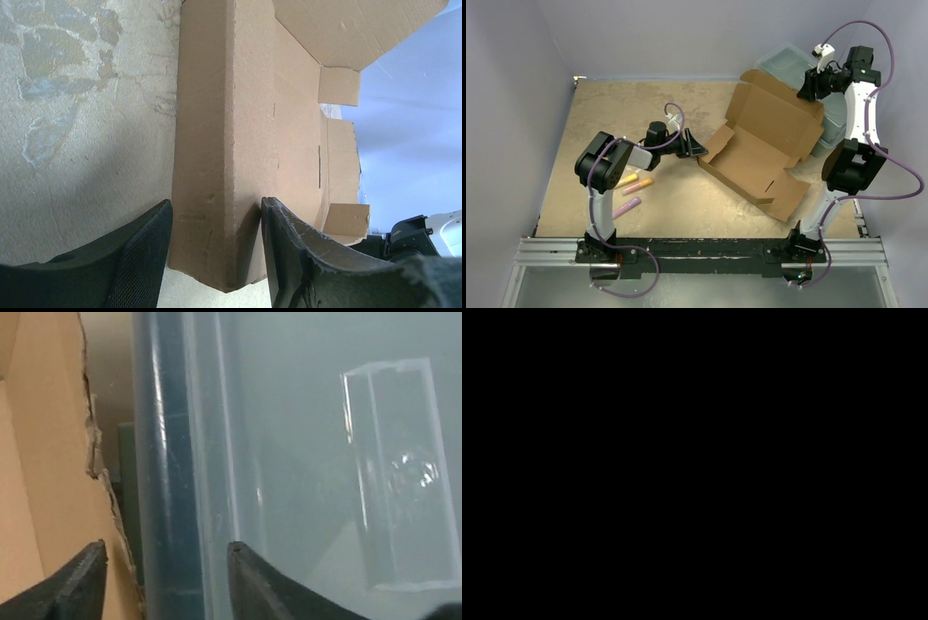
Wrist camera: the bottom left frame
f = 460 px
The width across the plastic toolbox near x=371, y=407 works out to 3.1 cm.
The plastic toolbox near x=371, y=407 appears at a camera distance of 16.6 cm.
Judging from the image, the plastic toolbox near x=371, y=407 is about 8.3 cm long.
